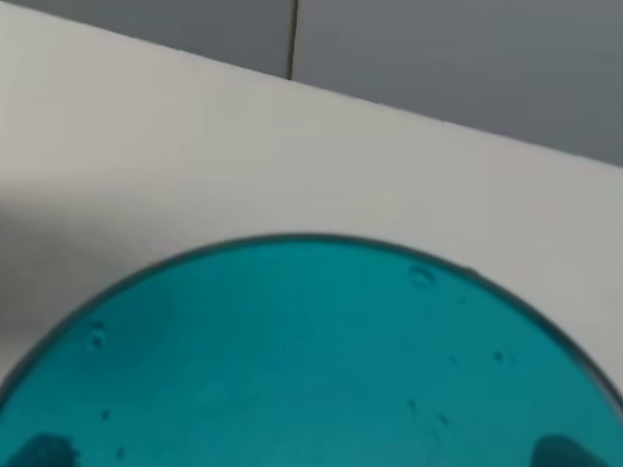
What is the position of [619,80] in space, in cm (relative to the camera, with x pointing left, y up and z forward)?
(-16.2, 8.0, 45.6)

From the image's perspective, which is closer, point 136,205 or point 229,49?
point 136,205

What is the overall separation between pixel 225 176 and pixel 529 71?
22.0 cm

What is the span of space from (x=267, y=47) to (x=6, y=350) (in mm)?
313

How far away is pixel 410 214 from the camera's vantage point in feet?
1.049

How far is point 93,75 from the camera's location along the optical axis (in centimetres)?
36.2

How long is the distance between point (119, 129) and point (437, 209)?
131 mm

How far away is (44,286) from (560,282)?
17.8 cm

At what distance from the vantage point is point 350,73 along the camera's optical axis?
51.4 centimetres

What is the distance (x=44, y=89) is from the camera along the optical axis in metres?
0.353

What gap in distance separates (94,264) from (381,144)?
0.128 m

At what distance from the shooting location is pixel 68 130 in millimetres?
335

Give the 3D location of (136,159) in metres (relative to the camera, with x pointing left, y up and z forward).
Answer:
(0.069, 0.029, 0.328)

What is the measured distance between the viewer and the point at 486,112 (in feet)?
1.630

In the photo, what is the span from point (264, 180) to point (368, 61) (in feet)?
0.667

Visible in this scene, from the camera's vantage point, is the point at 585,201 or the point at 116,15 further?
the point at 116,15

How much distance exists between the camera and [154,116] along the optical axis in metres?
0.346

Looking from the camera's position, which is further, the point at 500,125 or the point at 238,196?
the point at 500,125

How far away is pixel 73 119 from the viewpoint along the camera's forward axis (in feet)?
1.117

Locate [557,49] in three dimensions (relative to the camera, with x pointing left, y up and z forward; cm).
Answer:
(-13.0, 9.8, 45.7)

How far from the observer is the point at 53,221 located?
301mm
